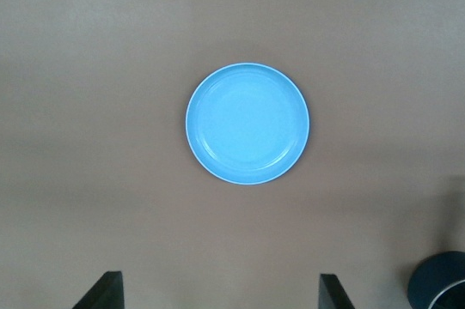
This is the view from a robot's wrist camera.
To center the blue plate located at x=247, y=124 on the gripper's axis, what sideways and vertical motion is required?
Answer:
right: 16 millimeters, up: 74 millimeters
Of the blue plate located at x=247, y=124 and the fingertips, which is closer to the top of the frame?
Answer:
the blue plate located at x=247, y=124
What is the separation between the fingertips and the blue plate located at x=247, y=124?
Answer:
approx 411 millimeters
